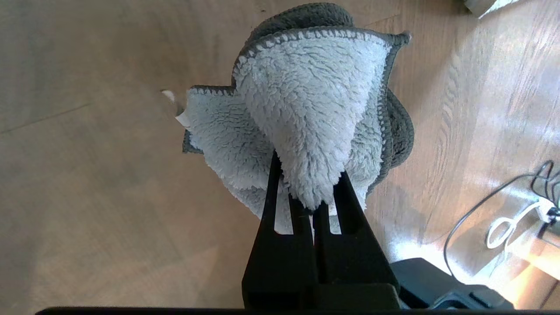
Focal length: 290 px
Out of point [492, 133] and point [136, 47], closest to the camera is point [136, 47].
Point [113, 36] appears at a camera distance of 233 mm.
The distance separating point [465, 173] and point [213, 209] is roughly 605 mm.
